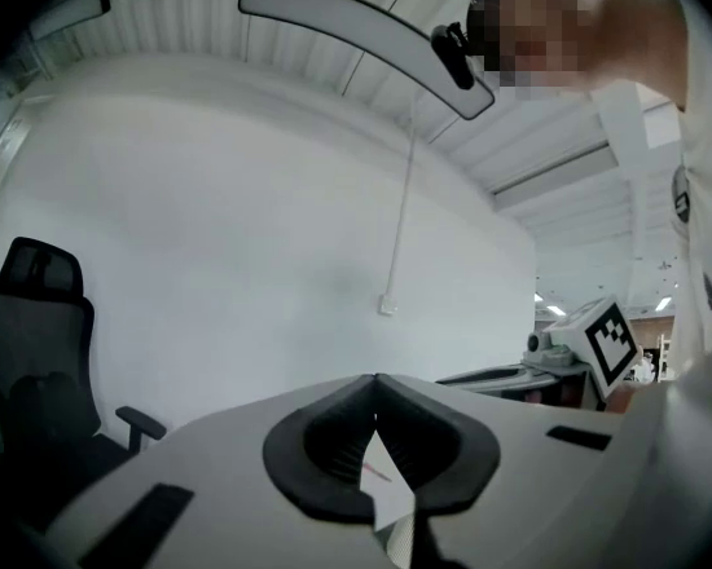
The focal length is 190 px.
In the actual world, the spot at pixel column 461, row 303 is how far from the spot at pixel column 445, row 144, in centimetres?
116.1 cm.
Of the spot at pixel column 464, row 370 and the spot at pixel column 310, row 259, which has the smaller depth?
The spot at pixel column 310, row 259.
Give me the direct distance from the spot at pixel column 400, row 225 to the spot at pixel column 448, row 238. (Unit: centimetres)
38.2 cm.
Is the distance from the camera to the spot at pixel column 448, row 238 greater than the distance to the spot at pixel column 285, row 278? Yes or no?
Yes.
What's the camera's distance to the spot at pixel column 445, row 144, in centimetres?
115.7 cm.
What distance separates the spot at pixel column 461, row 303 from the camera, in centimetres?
114.9 cm.
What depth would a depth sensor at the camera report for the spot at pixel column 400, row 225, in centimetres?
103.1 cm.
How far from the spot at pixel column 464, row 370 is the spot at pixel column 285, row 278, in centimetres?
119.8 cm.
